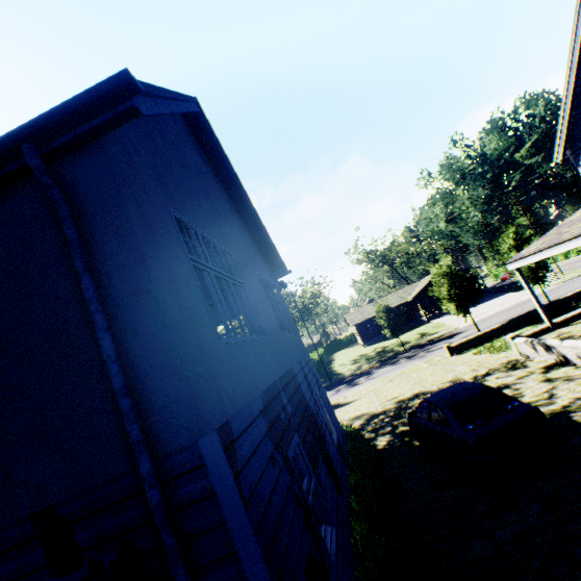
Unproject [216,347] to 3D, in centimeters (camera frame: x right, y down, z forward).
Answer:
(-90, 68, 403)

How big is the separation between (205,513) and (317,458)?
13.3ft

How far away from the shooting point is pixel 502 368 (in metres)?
14.7

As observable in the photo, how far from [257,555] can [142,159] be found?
4616 mm

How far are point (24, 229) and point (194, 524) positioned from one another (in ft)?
11.1

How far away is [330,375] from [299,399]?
39384 millimetres

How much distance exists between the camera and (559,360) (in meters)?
12.5

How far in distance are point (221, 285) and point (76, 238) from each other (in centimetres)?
1004

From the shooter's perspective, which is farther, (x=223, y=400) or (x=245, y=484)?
(x=223, y=400)

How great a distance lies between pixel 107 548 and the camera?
2.99 meters

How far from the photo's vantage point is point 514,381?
12.6 m

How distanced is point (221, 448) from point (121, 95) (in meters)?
3.46

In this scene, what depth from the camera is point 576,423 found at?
8.34 meters

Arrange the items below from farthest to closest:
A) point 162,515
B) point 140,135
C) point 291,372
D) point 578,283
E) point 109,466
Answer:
point 578,283
point 291,372
point 140,135
point 109,466
point 162,515

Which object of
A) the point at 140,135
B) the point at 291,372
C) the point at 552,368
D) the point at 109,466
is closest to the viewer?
the point at 109,466

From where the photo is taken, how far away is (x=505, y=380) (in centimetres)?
1315

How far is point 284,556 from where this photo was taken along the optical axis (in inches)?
133

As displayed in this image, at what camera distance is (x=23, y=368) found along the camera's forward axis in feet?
10.9

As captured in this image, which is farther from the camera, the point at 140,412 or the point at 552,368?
the point at 552,368

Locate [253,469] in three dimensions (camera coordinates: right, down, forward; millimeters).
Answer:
(-392, 1859, 3554)

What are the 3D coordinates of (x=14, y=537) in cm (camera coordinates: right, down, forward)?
(-255, 227, 312)

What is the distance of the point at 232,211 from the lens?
10.4 m

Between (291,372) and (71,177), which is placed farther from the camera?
(291,372)
